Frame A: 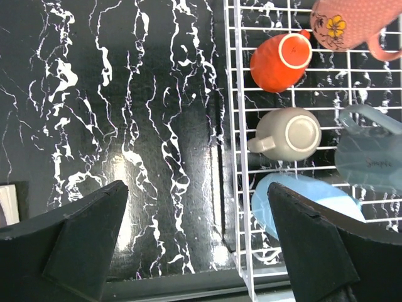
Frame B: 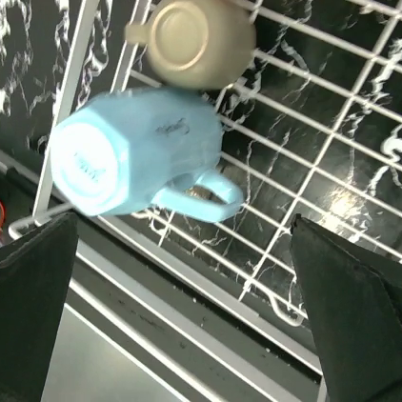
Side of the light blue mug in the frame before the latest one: right.
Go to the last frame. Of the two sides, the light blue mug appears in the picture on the left.
